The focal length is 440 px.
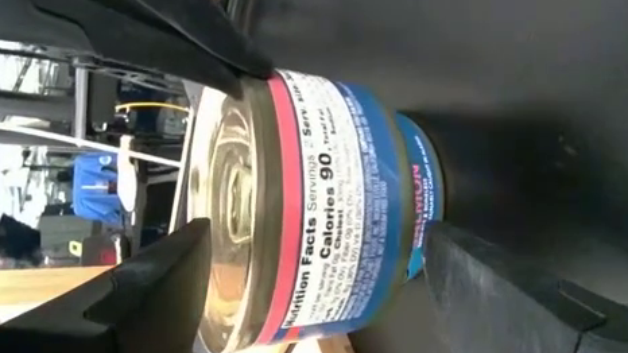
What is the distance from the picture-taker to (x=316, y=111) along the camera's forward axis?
0.103m

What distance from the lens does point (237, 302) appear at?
0.335 ft

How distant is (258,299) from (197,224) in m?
0.022

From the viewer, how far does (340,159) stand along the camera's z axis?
0.334 ft

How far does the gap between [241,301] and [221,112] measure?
0.052 m

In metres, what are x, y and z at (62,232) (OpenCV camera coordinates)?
(-1.828, 0.408, 3.048)

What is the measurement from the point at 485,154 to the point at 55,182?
357.6 centimetres

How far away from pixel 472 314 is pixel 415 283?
0.315 feet

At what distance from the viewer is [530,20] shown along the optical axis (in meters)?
0.137

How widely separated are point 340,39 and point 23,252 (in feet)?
12.197

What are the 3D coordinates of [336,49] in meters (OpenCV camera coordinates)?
(0.012, -0.070, 0.238)

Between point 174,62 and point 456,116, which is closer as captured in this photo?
point 174,62

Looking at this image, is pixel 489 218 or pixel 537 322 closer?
pixel 537 322

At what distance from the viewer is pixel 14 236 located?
310.3 cm

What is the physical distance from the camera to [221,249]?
0.117 m

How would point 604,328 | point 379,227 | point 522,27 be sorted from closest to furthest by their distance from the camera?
point 604,328 < point 379,227 < point 522,27

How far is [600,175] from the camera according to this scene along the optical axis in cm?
12.0

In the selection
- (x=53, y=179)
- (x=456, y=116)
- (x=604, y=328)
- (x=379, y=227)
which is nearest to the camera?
(x=604, y=328)

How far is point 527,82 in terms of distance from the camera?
0.454 feet

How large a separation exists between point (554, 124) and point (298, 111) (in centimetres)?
7.9

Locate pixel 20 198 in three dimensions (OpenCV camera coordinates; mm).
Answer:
(-2170, 167, 3065)

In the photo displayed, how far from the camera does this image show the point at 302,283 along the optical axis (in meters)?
0.100
